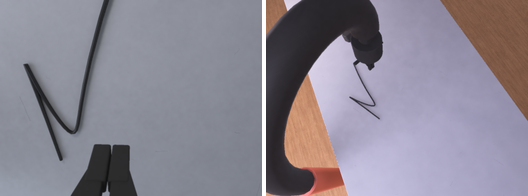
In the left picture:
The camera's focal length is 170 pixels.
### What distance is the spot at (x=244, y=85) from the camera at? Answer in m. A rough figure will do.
approximately 0.20 metres

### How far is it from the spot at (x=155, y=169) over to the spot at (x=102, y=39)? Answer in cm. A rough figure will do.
approximately 20 centimetres

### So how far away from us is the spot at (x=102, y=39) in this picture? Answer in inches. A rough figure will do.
approximately 7 inches

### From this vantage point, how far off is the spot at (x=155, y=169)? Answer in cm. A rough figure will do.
approximately 26 centimetres

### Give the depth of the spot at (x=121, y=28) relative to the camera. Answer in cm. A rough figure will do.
approximately 18 centimetres

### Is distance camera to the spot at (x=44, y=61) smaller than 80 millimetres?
no

